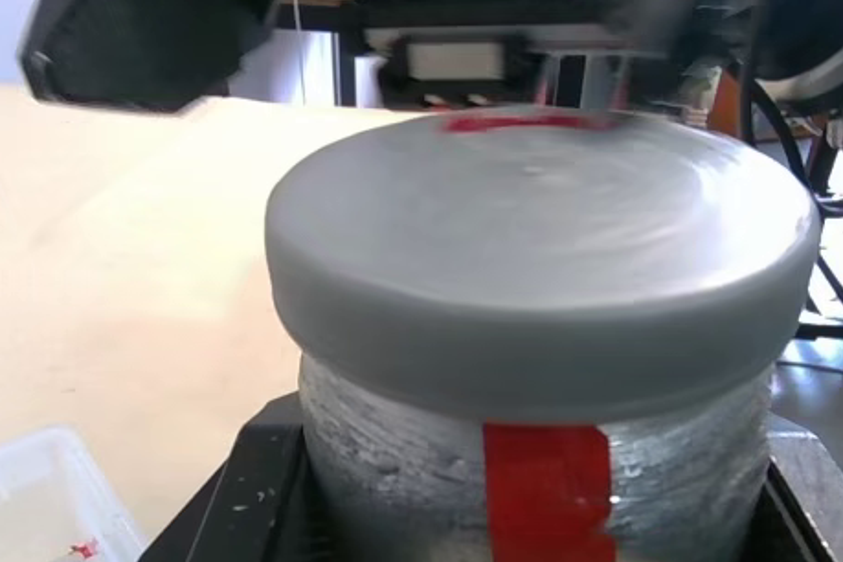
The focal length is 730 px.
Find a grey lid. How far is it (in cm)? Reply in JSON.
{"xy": [443, 243], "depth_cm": 6.0}
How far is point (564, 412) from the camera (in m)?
0.055
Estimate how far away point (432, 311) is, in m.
0.053
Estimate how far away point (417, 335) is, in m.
0.054
